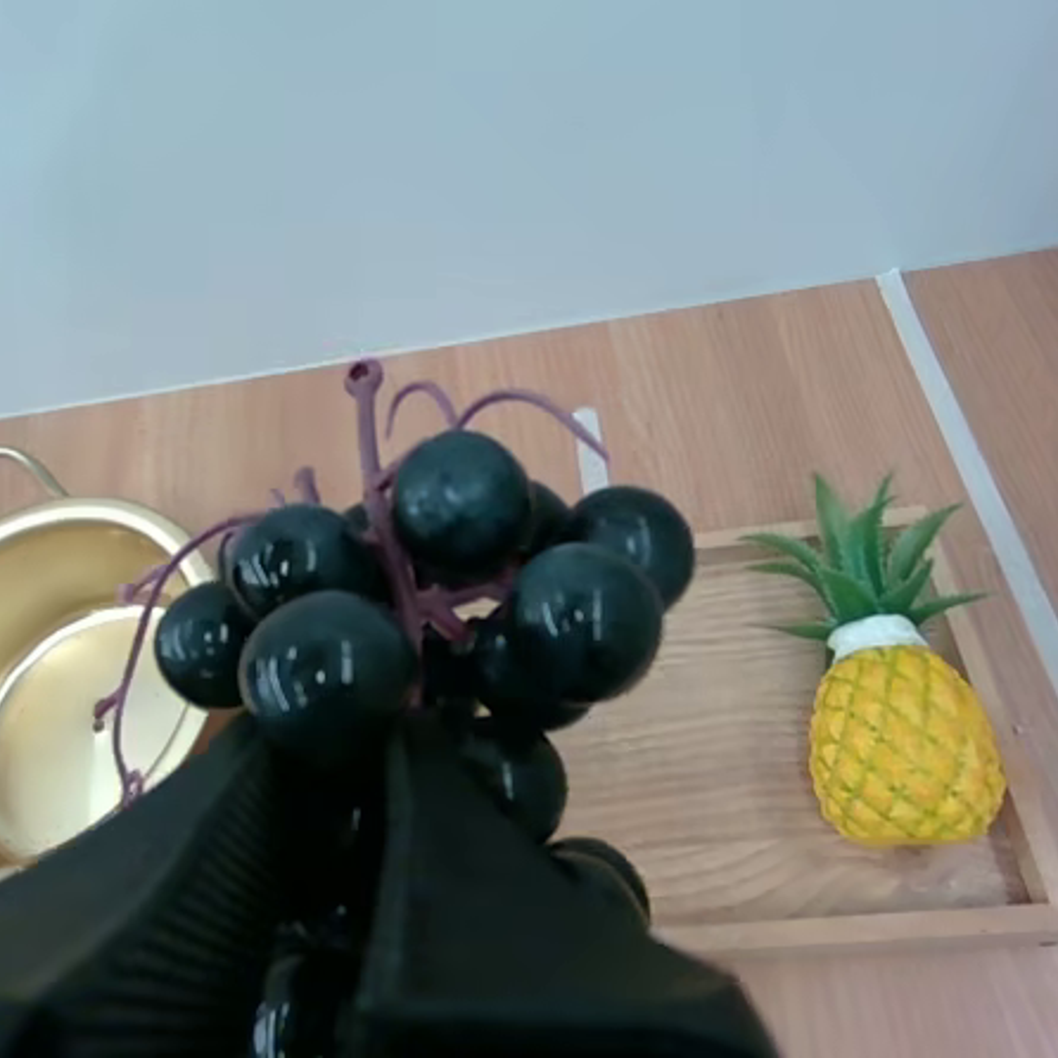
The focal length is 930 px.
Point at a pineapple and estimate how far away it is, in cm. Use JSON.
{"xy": [902, 743], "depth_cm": 28.9}
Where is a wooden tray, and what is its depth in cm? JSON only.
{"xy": [686, 772], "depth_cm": 35.4}
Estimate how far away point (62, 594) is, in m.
0.437
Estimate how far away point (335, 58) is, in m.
0.366
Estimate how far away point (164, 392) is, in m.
0.533
